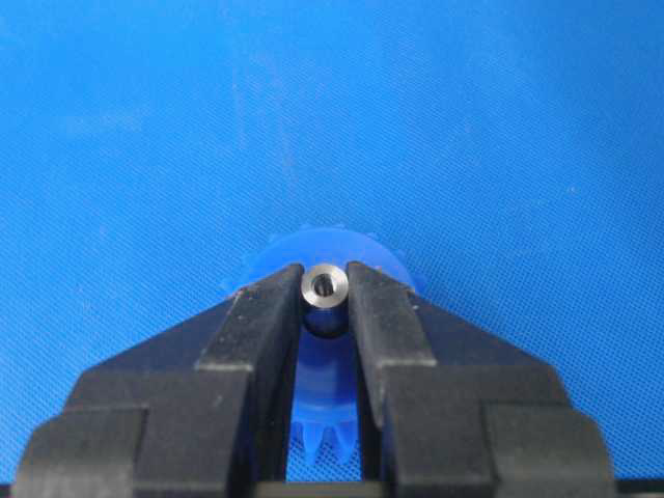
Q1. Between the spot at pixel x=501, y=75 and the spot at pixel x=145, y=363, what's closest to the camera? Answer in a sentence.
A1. The spot at pixel x=145, y=363 sits closer.

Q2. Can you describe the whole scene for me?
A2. Two dark gripper fingers reach in from the bottom of the view, on either side of a shiny, silvery shaft end. Beneath them is a round blue part with teeth around its edge, and a blue surface fills the background.

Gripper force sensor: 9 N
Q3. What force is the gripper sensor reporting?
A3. 9 N

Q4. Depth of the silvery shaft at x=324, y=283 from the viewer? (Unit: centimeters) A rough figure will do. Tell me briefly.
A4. Depth: 14 centimeters.

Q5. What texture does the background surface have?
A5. A fine woven texture

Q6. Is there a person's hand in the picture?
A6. No, there is no hand in view.

